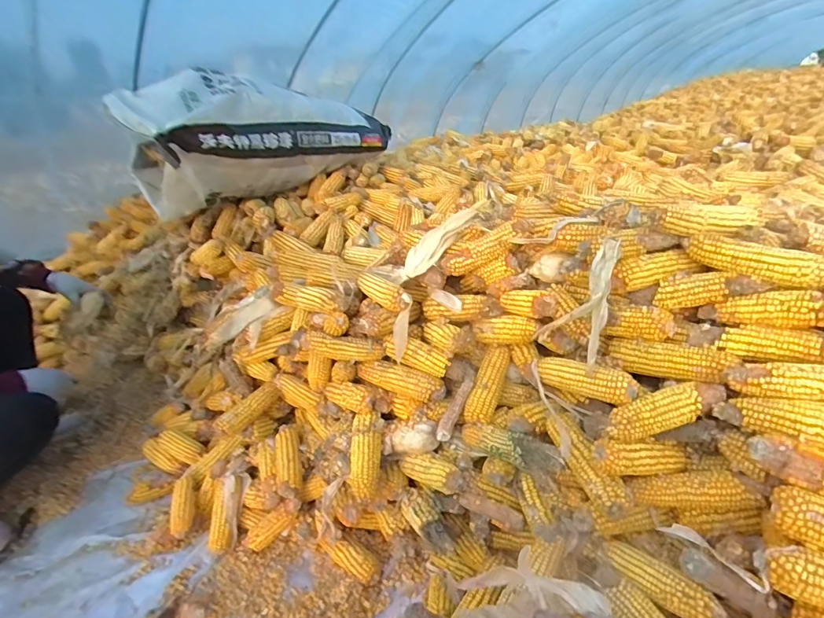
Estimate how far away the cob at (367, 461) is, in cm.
78.6
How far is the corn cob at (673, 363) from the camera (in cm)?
66.5
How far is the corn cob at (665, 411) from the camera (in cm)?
60.6
